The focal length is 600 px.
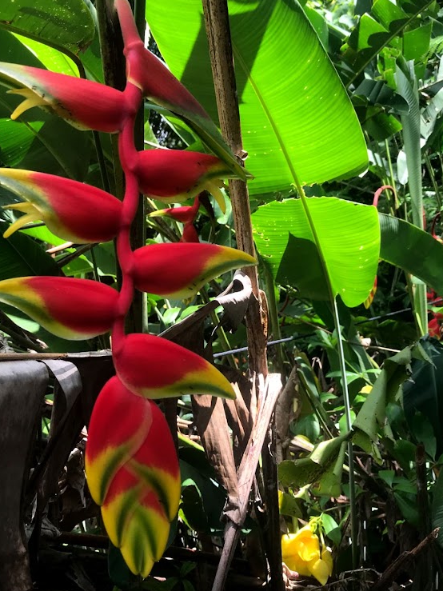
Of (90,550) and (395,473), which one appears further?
(395,473)

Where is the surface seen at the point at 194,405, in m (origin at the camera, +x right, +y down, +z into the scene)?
(-0.03, 0.11, 0.62)

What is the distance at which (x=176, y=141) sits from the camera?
203cm

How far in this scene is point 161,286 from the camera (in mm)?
316

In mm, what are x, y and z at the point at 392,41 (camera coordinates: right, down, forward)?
(379, -564, 1320)

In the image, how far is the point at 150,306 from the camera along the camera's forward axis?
133cm

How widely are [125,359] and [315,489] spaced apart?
56cm

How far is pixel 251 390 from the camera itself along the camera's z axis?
0.68m

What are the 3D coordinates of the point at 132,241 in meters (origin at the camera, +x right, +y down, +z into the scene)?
(-0.07, -0.04, 0.46)

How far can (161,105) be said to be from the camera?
0.35 m

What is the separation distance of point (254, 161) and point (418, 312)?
55 centimetres

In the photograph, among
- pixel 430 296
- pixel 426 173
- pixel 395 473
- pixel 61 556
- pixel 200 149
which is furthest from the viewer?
pixel 426 173

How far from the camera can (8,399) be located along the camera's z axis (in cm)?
42

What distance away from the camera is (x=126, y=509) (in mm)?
296

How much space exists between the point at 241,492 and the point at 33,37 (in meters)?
0.47

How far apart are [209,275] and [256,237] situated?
2.10 feet

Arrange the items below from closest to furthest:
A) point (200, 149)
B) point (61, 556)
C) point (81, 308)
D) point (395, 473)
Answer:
1. point (81, 308)
2. point (61, 556)
3. point (200, 149)
4. point (395, 473)

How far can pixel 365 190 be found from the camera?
2012mm

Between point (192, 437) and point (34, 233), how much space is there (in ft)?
1.39

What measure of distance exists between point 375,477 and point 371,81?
0.80 m

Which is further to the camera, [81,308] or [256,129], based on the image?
[256,129]

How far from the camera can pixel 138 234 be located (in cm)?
49

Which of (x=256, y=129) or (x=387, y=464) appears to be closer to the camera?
(x=256, y=129)
